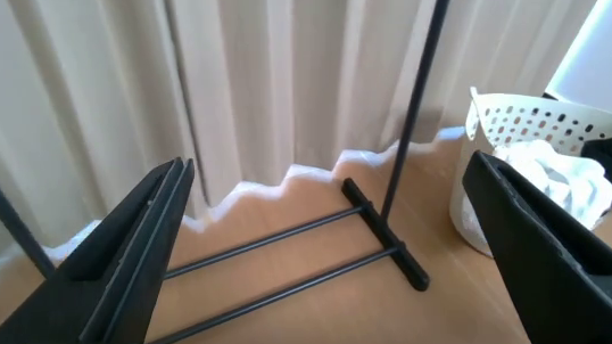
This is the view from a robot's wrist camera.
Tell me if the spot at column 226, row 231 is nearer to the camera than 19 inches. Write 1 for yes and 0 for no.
0
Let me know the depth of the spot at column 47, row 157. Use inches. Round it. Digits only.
31
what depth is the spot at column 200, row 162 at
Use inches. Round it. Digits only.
37
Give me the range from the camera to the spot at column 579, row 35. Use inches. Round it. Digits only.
54
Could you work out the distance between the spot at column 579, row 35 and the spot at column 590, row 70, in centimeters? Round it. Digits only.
13
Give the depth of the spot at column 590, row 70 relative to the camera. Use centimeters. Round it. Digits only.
137
